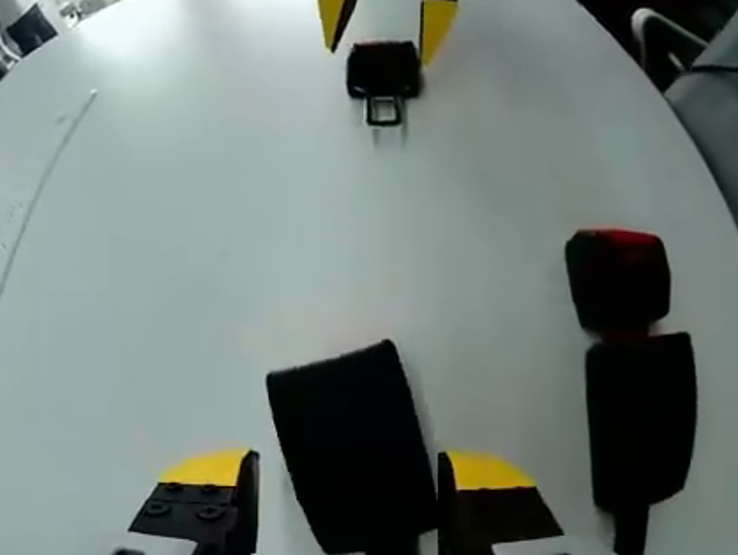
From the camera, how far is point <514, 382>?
5.9 inches
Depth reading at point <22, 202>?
8.5 inches
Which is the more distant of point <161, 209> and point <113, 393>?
Point <161, 209>
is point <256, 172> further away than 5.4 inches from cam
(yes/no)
Yes
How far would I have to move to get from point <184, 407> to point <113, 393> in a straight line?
1.8 inches
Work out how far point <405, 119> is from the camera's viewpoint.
8.4 inches
